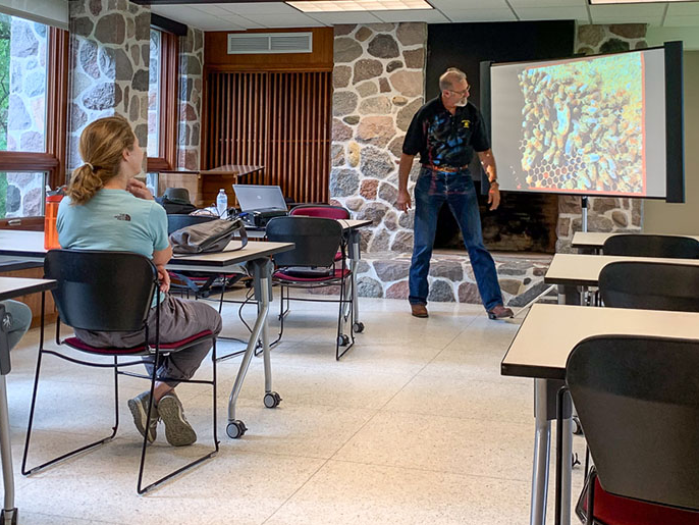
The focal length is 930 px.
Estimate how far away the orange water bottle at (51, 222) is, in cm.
376.6
